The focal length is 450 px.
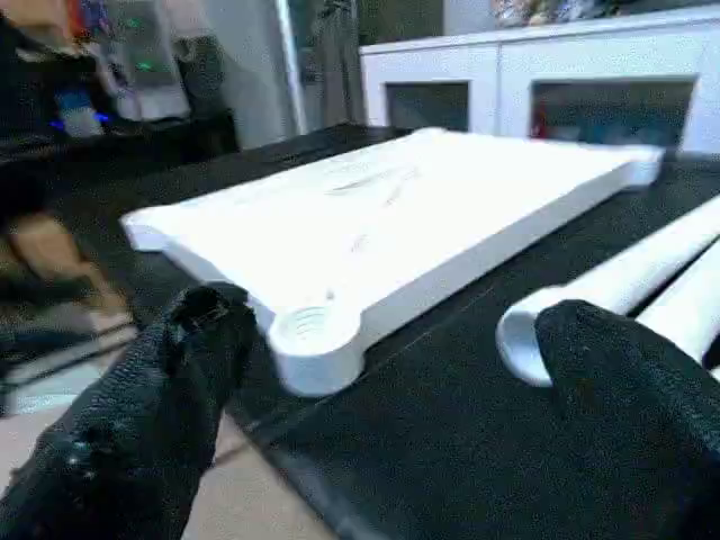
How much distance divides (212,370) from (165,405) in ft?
0.042

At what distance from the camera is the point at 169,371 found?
0.066m

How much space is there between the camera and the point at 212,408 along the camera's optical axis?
0.246ft

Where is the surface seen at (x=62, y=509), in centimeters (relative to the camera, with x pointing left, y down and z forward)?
(3.3, 2.7, 4.9)

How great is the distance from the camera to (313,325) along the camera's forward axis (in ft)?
1.041

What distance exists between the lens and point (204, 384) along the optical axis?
7.3cm

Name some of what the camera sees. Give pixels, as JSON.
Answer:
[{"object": "white cabinet", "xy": [541, 79]}]

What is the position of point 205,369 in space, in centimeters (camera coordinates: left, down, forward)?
(2.6, 1.6, 7.4)

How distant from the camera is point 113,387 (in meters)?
0.062

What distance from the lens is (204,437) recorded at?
7.2cm

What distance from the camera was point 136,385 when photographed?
0.205 feet

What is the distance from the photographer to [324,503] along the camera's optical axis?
233mm
